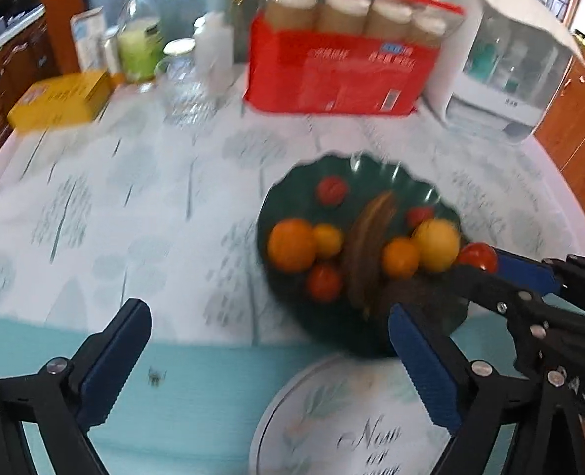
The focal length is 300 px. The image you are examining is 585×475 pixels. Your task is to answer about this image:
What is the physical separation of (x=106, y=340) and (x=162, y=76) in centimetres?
35.6

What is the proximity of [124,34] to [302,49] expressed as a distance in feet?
0.941

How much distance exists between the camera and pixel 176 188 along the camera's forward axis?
1.079ft

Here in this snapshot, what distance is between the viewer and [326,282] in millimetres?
260

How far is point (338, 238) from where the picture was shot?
0.284m

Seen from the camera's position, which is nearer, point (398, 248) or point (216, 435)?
point (216, 435)

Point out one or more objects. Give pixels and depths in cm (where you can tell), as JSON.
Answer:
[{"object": "glass jar", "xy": [184, 83]}, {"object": "large yellow fruit", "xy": [436, 244], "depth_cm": 27.6}, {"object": "yellow box", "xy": [61, 100], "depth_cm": 33.5}, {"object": "white lidded container", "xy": [505, 68], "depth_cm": 36.3}, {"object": "round printed mat", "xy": [347, 443], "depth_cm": 21.3}, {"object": "dark green scalloped plate", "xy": [303, 176], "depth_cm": 33.3}]

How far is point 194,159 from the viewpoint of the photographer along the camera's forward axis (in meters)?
0.357

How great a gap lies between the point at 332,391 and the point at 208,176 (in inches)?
10.55

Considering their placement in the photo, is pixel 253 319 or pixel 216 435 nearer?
pixel 216 435

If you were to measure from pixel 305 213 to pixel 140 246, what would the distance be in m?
0.177

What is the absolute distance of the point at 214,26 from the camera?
0.361m

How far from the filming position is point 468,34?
0.328m

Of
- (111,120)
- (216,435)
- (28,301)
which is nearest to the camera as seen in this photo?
(216,435)

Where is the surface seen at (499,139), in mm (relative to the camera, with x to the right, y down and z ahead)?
(424, -188, 486)

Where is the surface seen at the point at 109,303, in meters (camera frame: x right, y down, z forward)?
(-0.172, 0.066, 0.247)

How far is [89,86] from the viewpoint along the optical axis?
359 mm

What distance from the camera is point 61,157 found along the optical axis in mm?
333
